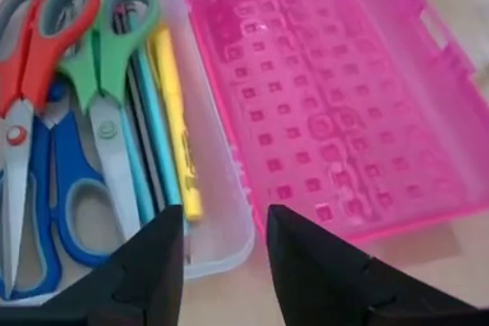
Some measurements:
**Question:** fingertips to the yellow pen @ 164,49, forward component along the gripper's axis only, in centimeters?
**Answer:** about 16.5 centimeters

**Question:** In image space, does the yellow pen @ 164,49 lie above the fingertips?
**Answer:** yes

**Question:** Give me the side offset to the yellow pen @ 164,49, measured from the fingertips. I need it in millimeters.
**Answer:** 23 millimeters left

